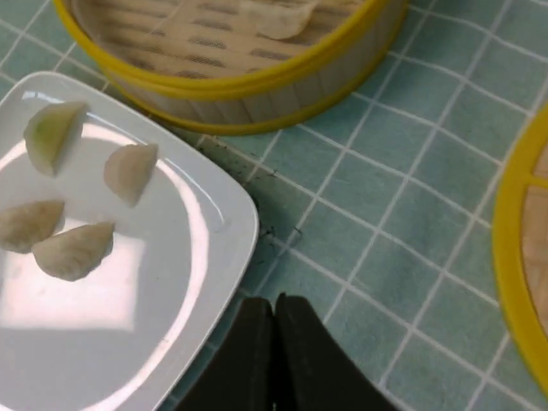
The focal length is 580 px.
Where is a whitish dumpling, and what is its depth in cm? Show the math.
Location: (19, 226)
Opposite edges: (21, 205), (32, 246)
Span in the image = √((32 - 21)² + (246 - 205)²) = 42 px
Actual span ≈ 3.1 cm
Depth = focal length × actual span / span in the image = 580 × 3.1 / 42 = 42.8 cm
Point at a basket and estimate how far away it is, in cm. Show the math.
Location: (222, 80)
Opposite edges: (76, 41), (391, 41)
Span in the image = 391 - 76 = 315 px
Actual span ≈ 21.1 cm
Depth = focal length × actual span / span in the image = 580 × 21.1 / 315 = 38.9 cm
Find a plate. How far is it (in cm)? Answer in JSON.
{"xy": [5, 339], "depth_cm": 39.9}
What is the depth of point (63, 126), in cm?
43.7
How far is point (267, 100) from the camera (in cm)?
37.5
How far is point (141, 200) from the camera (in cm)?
40.6
